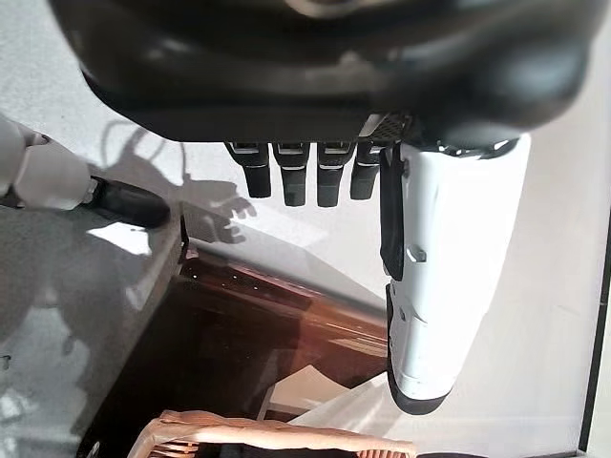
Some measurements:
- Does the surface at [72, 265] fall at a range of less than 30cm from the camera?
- no
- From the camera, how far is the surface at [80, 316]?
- about 49.9cm
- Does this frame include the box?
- yes
